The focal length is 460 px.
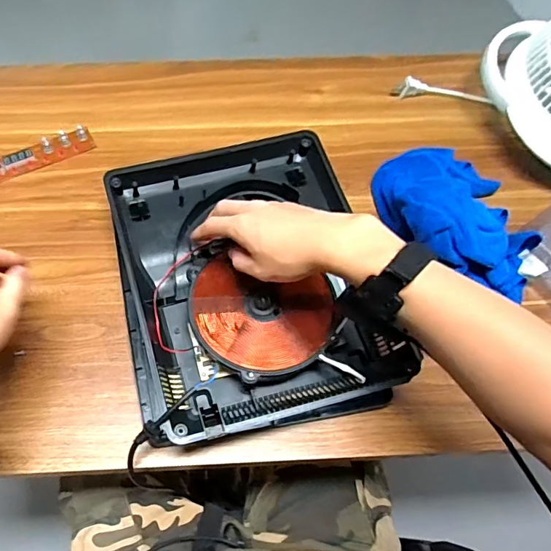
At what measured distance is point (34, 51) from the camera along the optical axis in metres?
2.282

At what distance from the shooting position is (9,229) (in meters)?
0.554

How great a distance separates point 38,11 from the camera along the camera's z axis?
2215 millimetres

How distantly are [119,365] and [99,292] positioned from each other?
9.9 centimetres

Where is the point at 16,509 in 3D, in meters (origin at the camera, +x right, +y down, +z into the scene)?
(-0.537, 0.483, 0.815)

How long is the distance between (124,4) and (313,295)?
2.164 m

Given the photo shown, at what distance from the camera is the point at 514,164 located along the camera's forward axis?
763 mm

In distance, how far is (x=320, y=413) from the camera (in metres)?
0.506

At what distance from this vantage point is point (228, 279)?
0.517 meters

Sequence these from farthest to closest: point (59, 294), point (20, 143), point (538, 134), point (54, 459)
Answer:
point (538, 134) → point (20, 143) → point (59, 294) → point (54, 459)

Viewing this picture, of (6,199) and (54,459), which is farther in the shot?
(6,199)

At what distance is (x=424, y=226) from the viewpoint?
58.7 centimetres

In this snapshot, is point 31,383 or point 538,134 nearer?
point 31,383

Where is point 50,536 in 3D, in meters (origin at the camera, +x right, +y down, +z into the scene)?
(-0.474, 0.550, 0.834)

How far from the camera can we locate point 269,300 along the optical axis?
0.510 meters

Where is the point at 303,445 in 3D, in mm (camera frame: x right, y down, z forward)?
(28, 187, 494)

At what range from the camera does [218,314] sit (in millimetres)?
495

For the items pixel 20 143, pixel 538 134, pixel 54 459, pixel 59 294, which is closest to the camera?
pixel 54 459

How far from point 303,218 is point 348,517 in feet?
1.407

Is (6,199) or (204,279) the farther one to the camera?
(6,199)

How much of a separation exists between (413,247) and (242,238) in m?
0.147

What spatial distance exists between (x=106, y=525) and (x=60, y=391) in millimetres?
222

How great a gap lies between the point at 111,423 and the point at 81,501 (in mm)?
205
